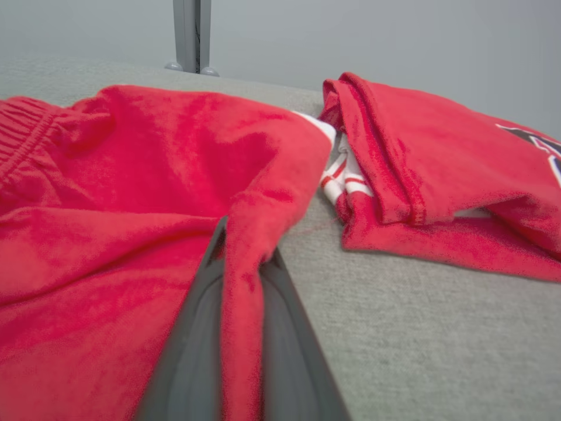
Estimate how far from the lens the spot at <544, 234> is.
6.1 inches.
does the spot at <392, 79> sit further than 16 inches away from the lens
Yes.
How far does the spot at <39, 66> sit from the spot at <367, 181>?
11.1 inches.
